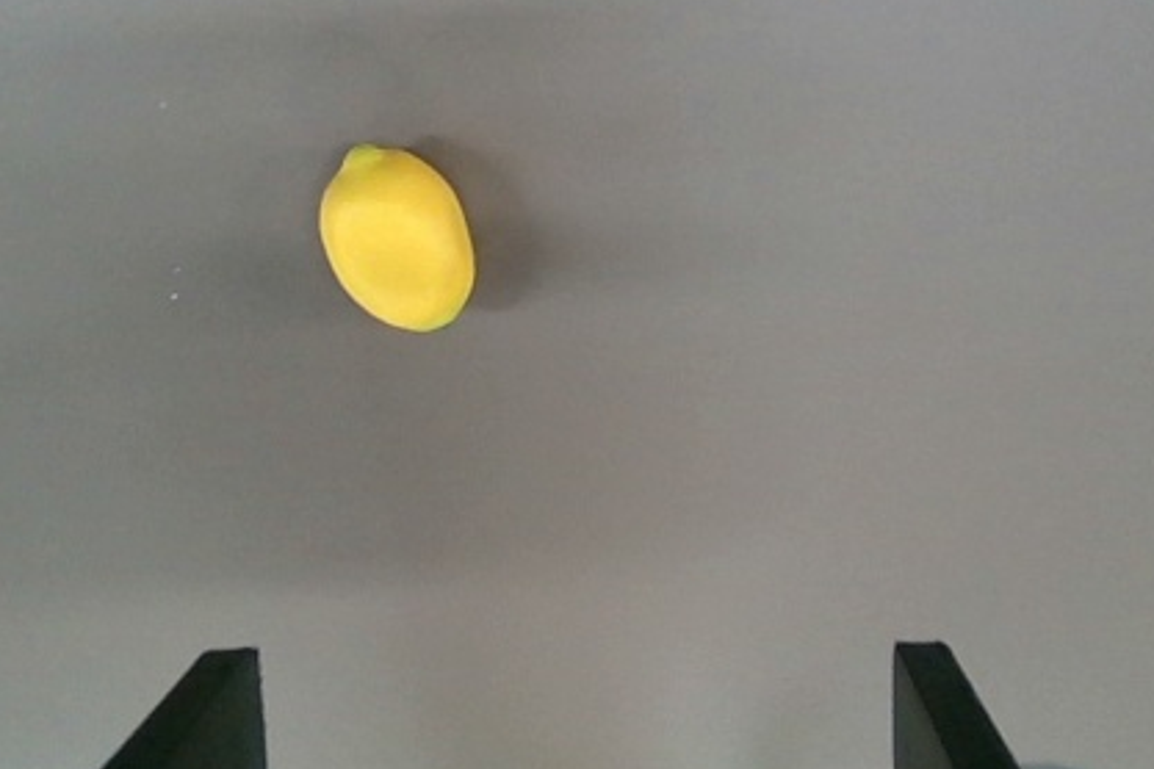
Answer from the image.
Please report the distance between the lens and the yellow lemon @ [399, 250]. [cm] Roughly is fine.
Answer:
48 centimeters
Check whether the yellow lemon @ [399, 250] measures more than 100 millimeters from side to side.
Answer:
no
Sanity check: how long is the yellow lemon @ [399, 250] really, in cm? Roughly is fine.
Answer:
9 centimeters
